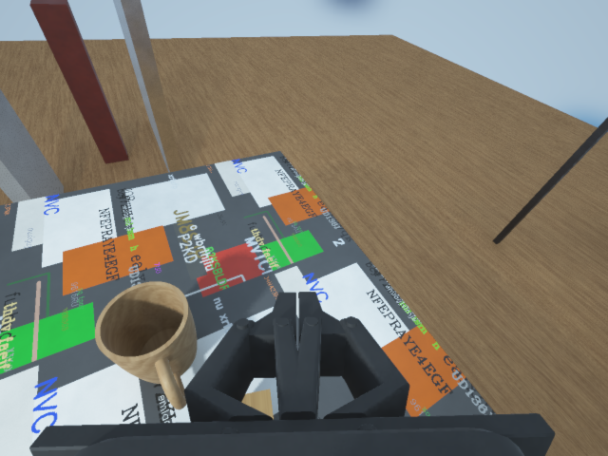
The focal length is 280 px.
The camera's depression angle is 47°.
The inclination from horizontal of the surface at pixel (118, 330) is 88°.
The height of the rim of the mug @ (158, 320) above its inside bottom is 8.3 cm.
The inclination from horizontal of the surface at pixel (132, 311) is 88°.
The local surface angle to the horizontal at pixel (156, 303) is 88°.
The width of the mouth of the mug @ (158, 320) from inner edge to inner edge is 6.4 cm.
